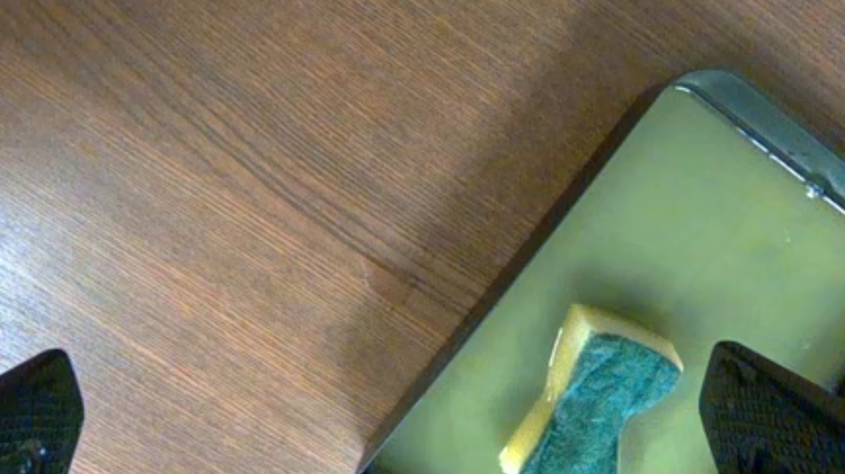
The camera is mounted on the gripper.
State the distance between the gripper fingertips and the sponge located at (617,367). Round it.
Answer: 23 cm
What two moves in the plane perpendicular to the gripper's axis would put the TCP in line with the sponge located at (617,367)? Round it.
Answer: right: 10 cm; down: 15 cm
